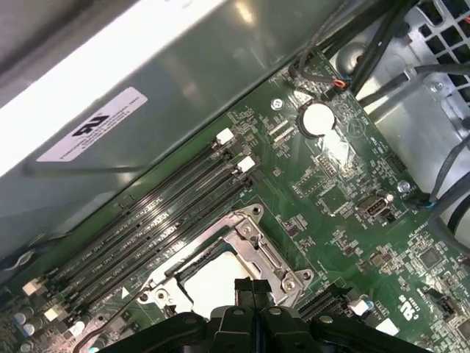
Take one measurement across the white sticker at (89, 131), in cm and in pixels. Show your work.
Real size ≈ 3.1 cm
Opposite edges: (52, 161), (139, 92)
Apparent size = √((139 - 52)² + (161 - 92)²) = 111 px
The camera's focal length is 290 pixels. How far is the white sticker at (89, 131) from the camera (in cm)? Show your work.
Distance from the camera = focal length × real size / apparent size = 290 × 3.1 / 111 = 8.1 cm
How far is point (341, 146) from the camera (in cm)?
19.3
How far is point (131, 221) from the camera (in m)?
0.190
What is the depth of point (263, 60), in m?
0.147
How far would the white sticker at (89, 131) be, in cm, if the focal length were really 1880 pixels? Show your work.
Distance from the camera = focal length × real size / apparent size = 1880 × 3.1 / 111 = 52.5 cm
